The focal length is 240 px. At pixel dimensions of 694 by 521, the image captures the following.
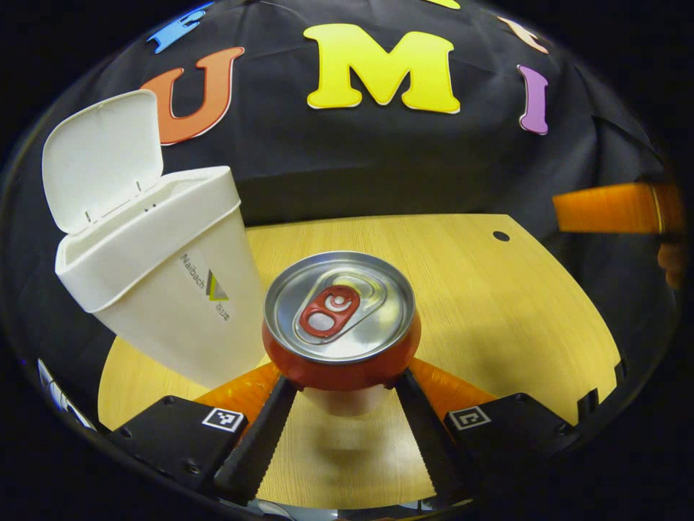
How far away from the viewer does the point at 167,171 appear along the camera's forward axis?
398mm

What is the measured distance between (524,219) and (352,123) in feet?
1.953

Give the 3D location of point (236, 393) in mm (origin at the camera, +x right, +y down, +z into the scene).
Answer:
(-56, 75, 88)

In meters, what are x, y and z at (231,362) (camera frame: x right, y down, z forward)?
(-0.151, 0.149, 0.247)

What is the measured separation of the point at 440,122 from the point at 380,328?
1.778ft

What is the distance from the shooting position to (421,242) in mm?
521

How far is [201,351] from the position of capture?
0.650 ft

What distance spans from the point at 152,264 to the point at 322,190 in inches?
17.33

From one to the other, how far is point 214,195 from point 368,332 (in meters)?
0.184

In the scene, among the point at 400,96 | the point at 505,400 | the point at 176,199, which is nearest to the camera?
the point at 505,400

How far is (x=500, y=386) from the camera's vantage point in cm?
23.1

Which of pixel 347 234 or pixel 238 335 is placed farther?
pixel 347 234

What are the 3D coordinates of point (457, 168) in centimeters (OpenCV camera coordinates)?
(27.8, -26.8, 49.7)

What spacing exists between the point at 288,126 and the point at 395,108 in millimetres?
231

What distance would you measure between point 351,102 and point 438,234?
40.4 cm

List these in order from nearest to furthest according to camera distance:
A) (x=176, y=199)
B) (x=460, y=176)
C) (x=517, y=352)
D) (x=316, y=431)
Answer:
(x=176, y=199)
(x=316, y=431)
(x=517, y=352)
(x=460, y=176)

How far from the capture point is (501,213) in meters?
0.593

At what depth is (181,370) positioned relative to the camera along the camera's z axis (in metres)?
0.177

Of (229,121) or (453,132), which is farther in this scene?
(453,132)

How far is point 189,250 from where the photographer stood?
6.60 inches

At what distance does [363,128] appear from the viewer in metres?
0.413

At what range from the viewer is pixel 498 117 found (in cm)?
36.7

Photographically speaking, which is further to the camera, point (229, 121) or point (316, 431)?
point (229, 121)
